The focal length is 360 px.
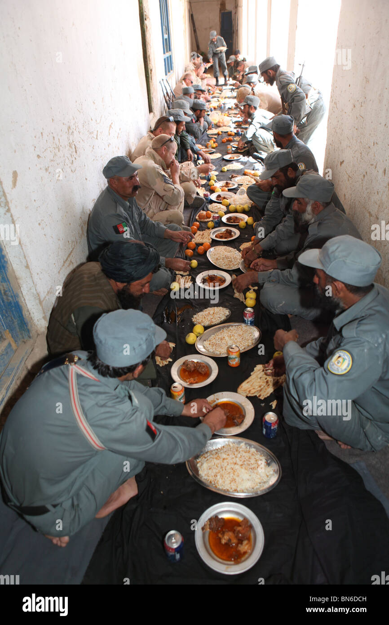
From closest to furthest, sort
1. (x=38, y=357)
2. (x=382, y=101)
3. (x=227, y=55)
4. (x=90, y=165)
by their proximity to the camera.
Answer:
(x=38, y=357) < (x=382, y=101) < (x=90, y=165) < (x=227, y=55)

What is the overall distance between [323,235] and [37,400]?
3.06m

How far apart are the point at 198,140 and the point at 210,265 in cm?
647

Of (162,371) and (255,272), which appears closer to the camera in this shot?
(162,371)

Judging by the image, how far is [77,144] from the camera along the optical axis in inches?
159

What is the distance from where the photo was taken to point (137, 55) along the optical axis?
7602mm

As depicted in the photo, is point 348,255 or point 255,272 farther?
point 255,272

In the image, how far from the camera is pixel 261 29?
14.9m

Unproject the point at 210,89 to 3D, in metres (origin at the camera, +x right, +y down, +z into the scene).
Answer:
(0.74, -10.39, 16.62)

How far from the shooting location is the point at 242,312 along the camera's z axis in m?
4.11

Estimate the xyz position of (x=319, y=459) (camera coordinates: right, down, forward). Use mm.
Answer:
(906, 1069, 2594)

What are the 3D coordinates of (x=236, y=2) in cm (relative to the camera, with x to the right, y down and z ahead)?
(273, -1986, 2292)

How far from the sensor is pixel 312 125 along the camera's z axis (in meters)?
7.65

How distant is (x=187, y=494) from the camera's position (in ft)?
8.14

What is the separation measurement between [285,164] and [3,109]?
331cm

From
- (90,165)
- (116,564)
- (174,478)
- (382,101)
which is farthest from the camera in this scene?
(90,165)

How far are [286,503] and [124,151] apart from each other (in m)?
5.96

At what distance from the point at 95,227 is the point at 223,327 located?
1.86 meters

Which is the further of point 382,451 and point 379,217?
point 379,217

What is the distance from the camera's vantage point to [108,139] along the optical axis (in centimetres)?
534

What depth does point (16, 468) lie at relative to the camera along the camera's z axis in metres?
1.88

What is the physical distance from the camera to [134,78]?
23.7 ft

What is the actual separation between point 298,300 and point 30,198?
8.97 feet
